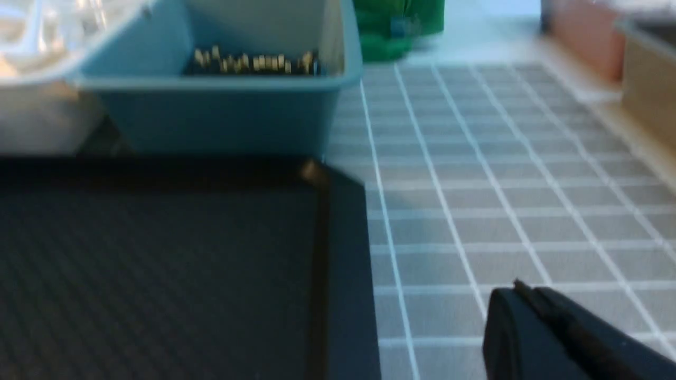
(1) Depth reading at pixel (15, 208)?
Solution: Approximately 37.8 cm.
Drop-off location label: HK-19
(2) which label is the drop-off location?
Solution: The drop-off location is HK-19.
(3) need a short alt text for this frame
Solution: Blurry view of a black textured tray and a blue-grey bin beside a grey surface with a pale grid.
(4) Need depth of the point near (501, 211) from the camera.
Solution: Approximately 38.7 cm.
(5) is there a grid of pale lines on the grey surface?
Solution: Yes, pale lines form a grid across it.
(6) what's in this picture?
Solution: A blurry close view of a black textured tray with a blue-grey bin behind it, a grey gridded surface to the right, and a dark gripper part at the bottom right.
